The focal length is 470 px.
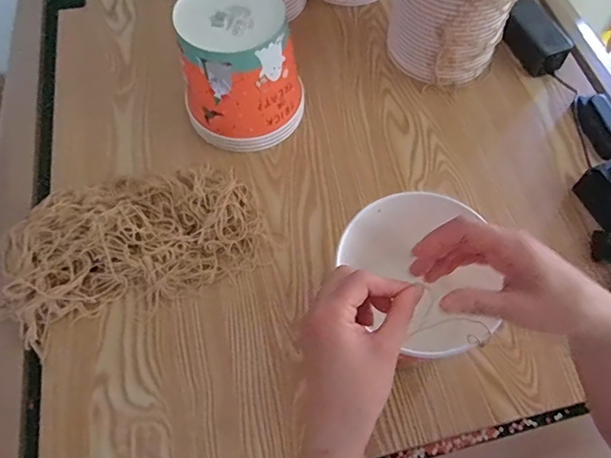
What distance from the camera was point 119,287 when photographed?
1.838 ft

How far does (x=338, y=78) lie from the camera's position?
71.6 cm

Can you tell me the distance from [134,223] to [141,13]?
0.409 m

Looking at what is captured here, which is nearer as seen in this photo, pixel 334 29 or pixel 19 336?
pixel 19 336

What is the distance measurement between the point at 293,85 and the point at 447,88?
0.816 feet

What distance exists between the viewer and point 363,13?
0.780 metres

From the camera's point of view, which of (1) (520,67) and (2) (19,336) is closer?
(2) (19,336)

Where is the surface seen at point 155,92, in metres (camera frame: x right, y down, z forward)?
(-0.211, -0.195, 0.692)

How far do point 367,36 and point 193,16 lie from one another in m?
0.315

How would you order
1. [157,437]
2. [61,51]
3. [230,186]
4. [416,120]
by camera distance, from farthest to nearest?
1. [61,51]
2. [416,120]
3. [230,186]
4. [157,437]

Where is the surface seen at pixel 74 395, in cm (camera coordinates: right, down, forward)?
(-24.0, 17.4, 51.4)

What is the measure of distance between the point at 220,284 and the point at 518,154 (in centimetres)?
44.9

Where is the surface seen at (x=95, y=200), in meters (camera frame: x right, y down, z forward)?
(-0.244, -0.034, 0.573)

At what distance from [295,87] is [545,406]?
487 millimetres

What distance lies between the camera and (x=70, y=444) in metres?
0.495

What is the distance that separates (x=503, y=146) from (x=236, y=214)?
0.391 m

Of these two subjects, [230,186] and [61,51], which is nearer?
[230,186]

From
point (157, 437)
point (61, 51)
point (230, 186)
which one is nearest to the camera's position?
point (157, 437)

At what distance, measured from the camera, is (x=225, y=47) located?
538 mm

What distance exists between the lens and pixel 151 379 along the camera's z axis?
0.520 m

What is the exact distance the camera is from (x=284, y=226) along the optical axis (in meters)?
0.601

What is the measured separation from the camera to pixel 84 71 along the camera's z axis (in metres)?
0.730

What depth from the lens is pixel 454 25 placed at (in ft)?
2.014
